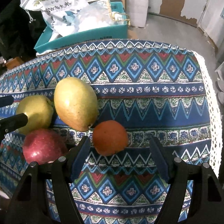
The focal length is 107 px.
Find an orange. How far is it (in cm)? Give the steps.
Location: (110, 137)
Opposite edges: (102, 121), (116, 152)
Span in pixels = √((116 − 102)² + (152 − 121)²) = 34 px
Physical span ≈ 4.1 cm
Depth = focal length × physical span / span in pixels = 107 × 4.1 / 34 = 12.9 cm
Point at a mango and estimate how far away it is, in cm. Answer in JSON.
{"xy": [75, 103], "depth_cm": 11.5}
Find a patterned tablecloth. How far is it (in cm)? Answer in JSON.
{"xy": [141, 96], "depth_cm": 16.7}
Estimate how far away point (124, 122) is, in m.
0.160
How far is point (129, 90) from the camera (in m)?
0.171
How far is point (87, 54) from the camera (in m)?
0.179
